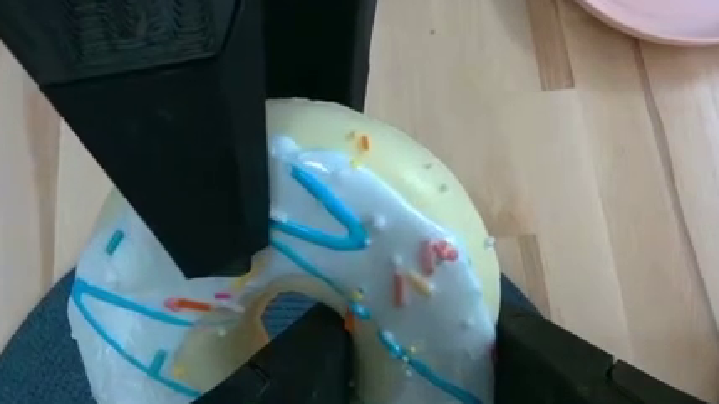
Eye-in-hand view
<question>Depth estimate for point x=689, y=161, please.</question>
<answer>It's roughly 344 millimeters from the lens.</answer>
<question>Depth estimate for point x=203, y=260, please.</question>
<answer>It's roughly 82 millimeters from the lens.</answer>
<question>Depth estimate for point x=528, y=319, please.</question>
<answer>It's roughly 89 millimeters from the lens.</answer>
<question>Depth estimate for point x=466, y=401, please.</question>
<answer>It's roughly 87 millimeters from the lens.</answer>
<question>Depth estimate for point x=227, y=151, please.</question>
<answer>It's roughly 72 millimeters from the lens.</answer>
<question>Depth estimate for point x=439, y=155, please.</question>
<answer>It's roughly 355 millimeters from the lens.</answer>
